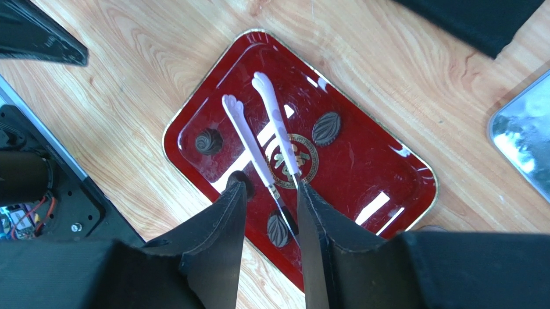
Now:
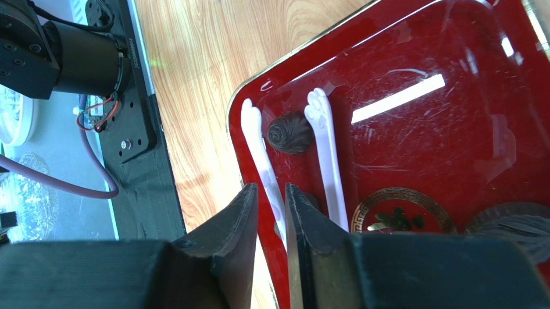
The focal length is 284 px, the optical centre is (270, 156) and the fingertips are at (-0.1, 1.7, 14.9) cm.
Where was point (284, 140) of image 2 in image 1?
[208, 144]
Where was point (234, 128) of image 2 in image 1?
[173, 152]
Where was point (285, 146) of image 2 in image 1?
[210, 147]
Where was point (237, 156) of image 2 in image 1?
[183, 172]
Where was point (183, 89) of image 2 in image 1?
[115, 159]
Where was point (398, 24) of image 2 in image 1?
[236, 64]
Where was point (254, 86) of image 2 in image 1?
[174, 126]
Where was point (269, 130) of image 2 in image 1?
[196, 143]
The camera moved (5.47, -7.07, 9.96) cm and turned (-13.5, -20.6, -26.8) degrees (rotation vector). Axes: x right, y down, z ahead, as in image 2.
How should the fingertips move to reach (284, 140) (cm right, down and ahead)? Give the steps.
In image 1: (208, 144)
Lens distortion: small
Corrected for the turn = (208, 144) rotated by (13.5, 20.6, 26.8) degrees = (336, 73)
Parallax in y = 73 − 140 = -67 px
Pixels from centre = 73 − 156 = -83 px
Depth = (focal length × move down − pixels from centre × move ahead) / parallax = (284 × (-7.07) − (-83) × 9.96) / (-67) = (-2007.88 − (-826.68)) / (-67) = -1181.2 / (-67) = 17.6 cm
Right of the camera = (x − centre x) × depth / focal length = (284 − 270) × 17.6 / 284 = 0.9 cm
Down from the camera = (y − centre y) × depth / focal length = (140 − 156) × 17.6 / 284 = -1.0 cm
From the fingertips = (right, down, depth) − fingertips = (0.9, -1.0, 17.6) − (-0.1, 1.7, 14.9) = (1.0, -2.7, 2.7) cm
If I closed now, would that point be between the fingertips? no
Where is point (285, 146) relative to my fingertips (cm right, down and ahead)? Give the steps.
In image 1: (210, 147)
Lens distortion: small
Corrected for the turn = (210, 147) rotated by (13.5, 20.6, 26.8) degrees = (337, 77)
Parallax in y = 77 − 146 = -69 px
Pixels from centre = 77 − 156 = -79 px
Depth = (focal length × move down − pixels from centre × move ahead) / parallax = (284 × (-7.07) − (-79) × 9.96) / (-69) = (-2007.88 − (-786.84)) / (-69) = -1221.04 / (-69) = 17.7 cm
Right of the camera = (x − centre x) × depth / focal length = (285 − 270) × 17.7 / 284 = 0.9 cm
Down from the camera = (y − centre y) × depth / focal length = (146 − 156) × 17.7 / 284 = -0.6 cm
From the fingertips = (right, down, depth) − fingertips = (0.9, -0.6, 17.7) − (-0.1, 1.7, 14.9) = (1.0, -2.3, 2.8) cm
If I closed now, would that point be between the fingertips? no
